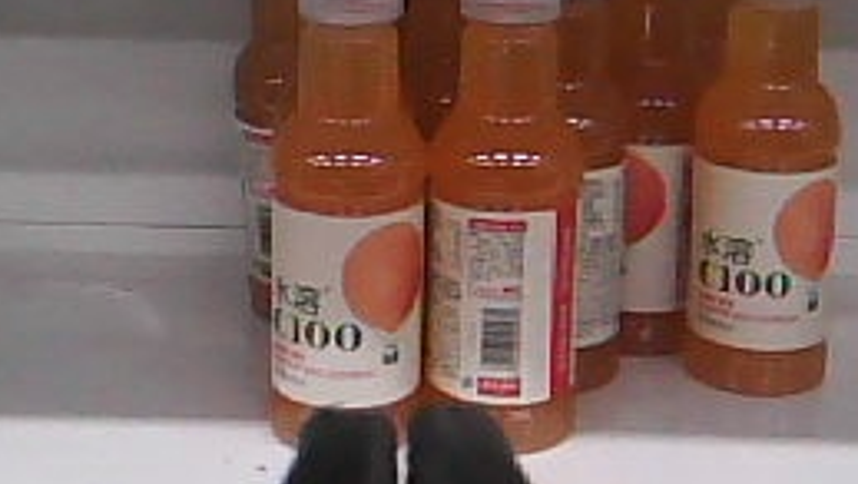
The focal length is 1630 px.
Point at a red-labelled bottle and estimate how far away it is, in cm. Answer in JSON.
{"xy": [349, 157], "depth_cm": 63.9}
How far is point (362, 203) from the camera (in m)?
0.636
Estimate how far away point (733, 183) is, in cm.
71.1
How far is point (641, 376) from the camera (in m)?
0.743
